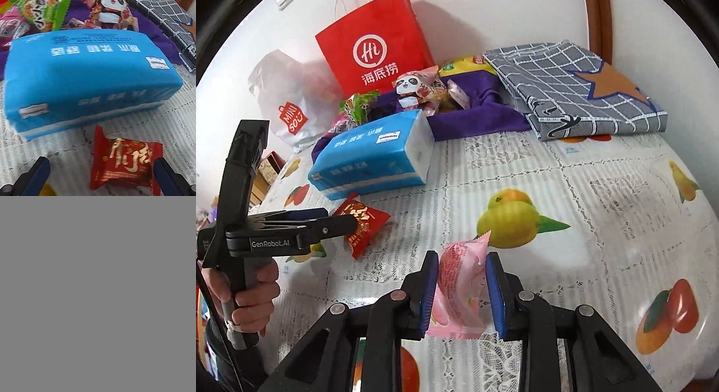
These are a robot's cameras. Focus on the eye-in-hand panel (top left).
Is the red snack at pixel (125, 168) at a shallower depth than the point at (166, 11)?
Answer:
yep
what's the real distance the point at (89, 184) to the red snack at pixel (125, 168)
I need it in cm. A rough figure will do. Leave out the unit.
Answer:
4
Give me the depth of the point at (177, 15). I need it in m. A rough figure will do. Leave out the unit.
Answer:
0.37
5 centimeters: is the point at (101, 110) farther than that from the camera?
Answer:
yep
